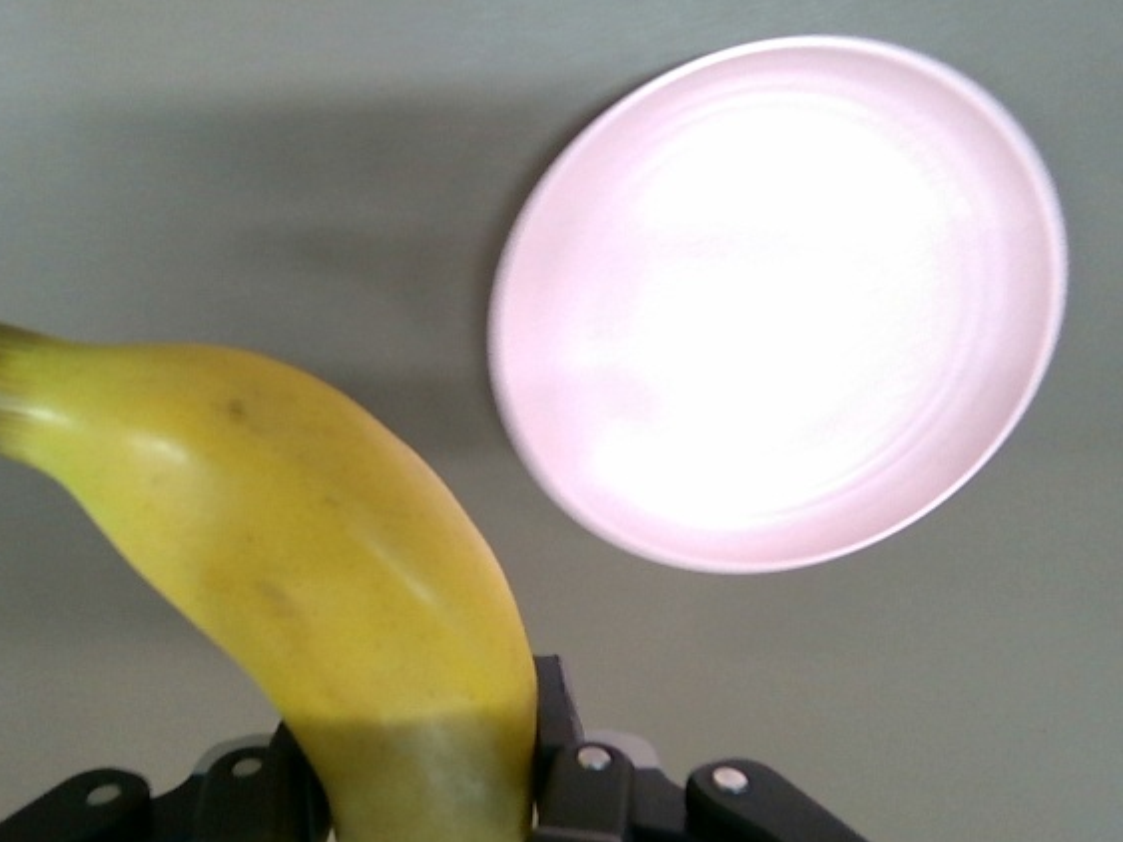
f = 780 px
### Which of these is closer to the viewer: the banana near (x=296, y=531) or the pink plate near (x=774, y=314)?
the banana

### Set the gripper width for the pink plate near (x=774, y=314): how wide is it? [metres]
0.201 metres

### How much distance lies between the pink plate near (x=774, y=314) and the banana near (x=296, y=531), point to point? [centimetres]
24.0 centimetres

